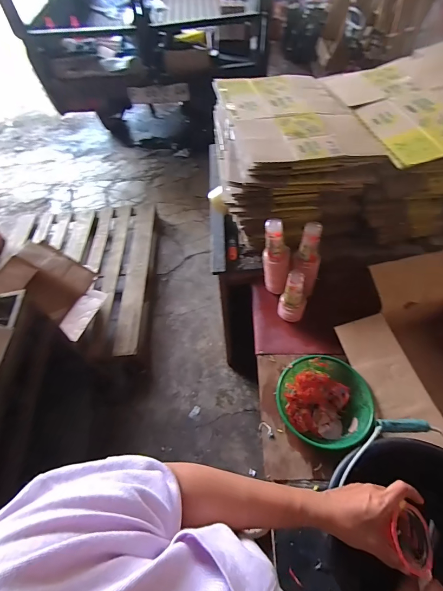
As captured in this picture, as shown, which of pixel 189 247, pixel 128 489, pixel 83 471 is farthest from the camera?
pixel 189 247

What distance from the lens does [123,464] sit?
0.322m

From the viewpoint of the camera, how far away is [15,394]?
2.728ft

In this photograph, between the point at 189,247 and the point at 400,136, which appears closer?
the point at 400,136

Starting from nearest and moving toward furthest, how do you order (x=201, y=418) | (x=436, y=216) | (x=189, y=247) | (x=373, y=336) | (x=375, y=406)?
(x=375, y=406)
(x=373, y=336)
(x=436, y=216)
(x=201, y=418)
(x=189, y=247)

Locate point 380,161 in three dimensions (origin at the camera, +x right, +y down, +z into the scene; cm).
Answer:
(41.2, -34.5, 78.3)

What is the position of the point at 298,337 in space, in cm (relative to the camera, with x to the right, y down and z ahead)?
(23.0, 12.5, 90.4)

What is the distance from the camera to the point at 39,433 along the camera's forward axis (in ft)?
3.019

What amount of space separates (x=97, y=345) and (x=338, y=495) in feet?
4.571

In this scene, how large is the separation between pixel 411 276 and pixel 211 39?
223.6 centimetres

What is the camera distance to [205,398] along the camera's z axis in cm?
147.5

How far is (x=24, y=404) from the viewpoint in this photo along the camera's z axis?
34.10 inches

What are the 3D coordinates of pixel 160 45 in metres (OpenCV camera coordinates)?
(-0.434, -1.778, 2.163)

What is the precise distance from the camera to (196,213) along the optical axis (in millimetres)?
2350

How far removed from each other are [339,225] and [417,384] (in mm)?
472

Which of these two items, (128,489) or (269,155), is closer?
(128,489)

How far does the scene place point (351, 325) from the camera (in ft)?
2.556

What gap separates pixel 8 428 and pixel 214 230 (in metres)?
0.830

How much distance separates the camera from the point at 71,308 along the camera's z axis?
55.78 inches

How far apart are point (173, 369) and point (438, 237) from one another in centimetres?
125.8

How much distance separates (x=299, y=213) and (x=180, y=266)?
1.240 meters

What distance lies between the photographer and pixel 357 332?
0.766 metres

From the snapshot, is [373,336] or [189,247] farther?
[189,247]
